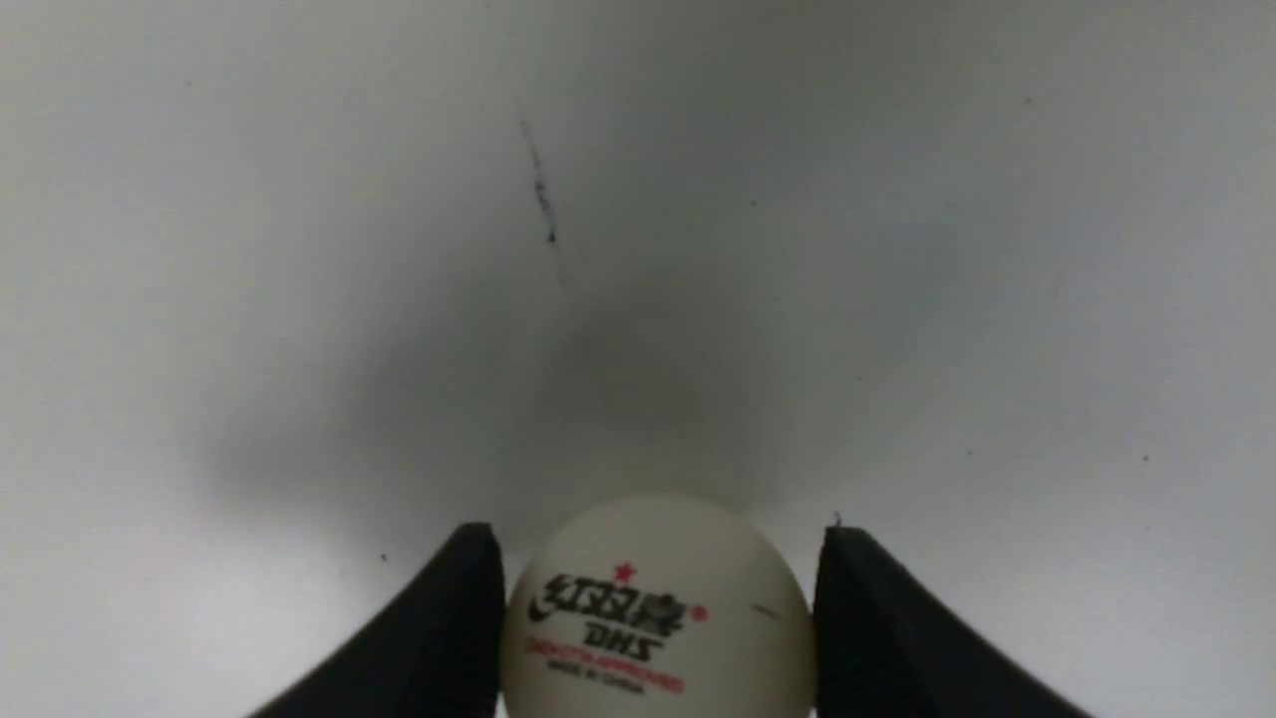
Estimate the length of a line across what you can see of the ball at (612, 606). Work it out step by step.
Actual size ≈ 3.5 cm
Endpoints: (508, 606), (807, 606)
Size in pixels = 807 − 508 = 299 px
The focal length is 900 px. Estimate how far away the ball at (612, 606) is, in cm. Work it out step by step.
Distance = focal length × actual size ÷ size in pixels = 900 × 3.5 ÷ 299 = 10.5 cm
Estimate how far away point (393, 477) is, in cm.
12.5
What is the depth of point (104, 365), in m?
0.116
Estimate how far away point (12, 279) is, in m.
0.113
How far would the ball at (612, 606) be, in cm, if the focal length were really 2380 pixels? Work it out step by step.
Distance = focal length × actual size ÷ size in pixels = 2380 × 3.5 ÷ 299 = 27.9 cm
